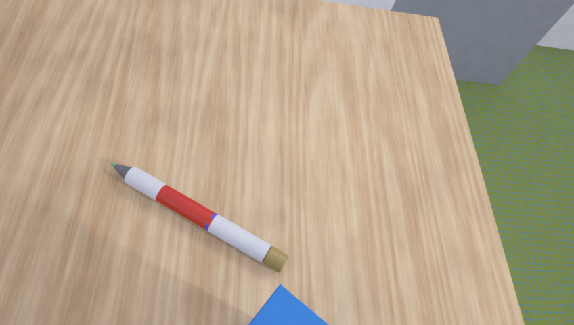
Give an estimate of the distance between the surface at (359, 151) and the marker located at (203, 217). -> ~14.0 cm
Which one is deeper in the image, the marker located at (203, 217) or the surface at (510, 201)? -> The surface at (510, 201)
How far away from the viewer does the surface at (383, 138) sit? -> ~35.3 cm
Straight-line distance, the surface at (510, 201) to the surface at (211, 132)? -> ~137.9 cm
